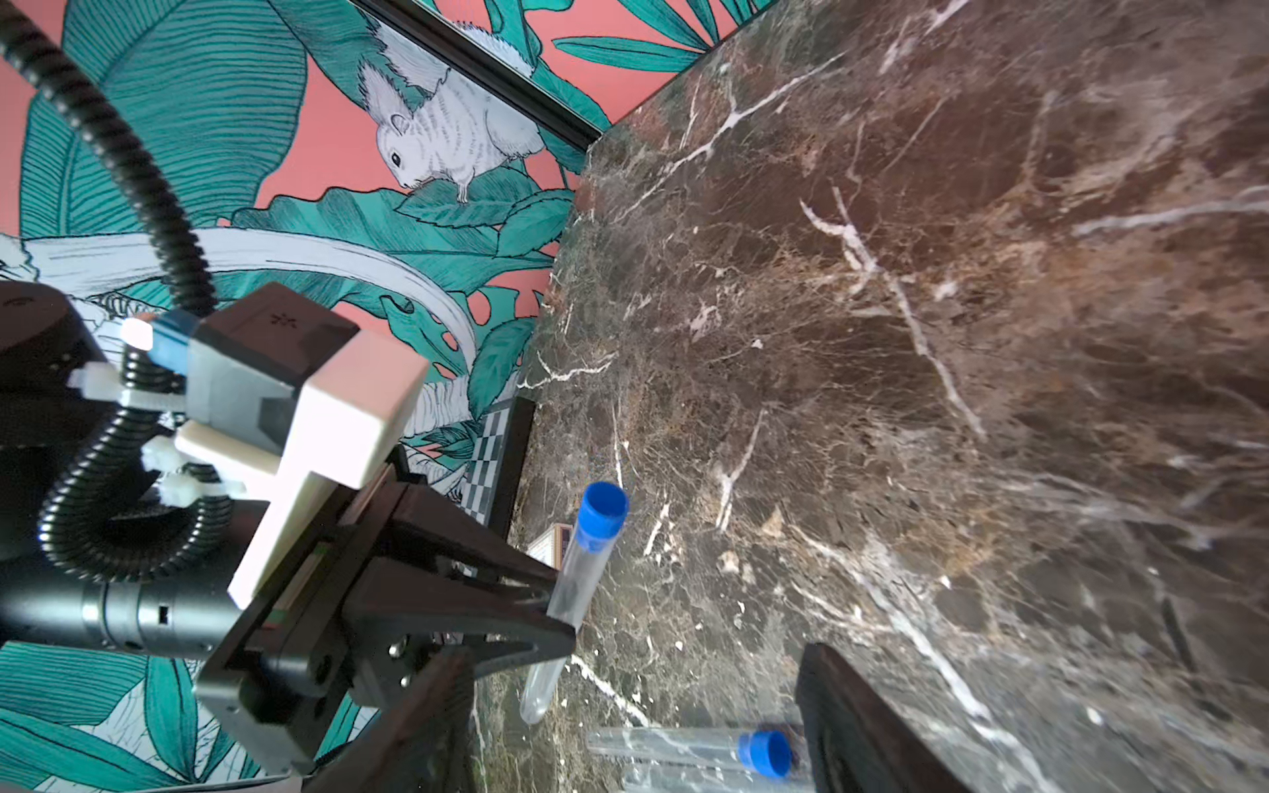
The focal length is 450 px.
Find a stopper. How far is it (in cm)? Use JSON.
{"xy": [764, 752], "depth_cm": 18.9}
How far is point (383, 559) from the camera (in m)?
0.152
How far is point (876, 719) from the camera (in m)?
0.069
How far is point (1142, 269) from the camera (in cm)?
14.1
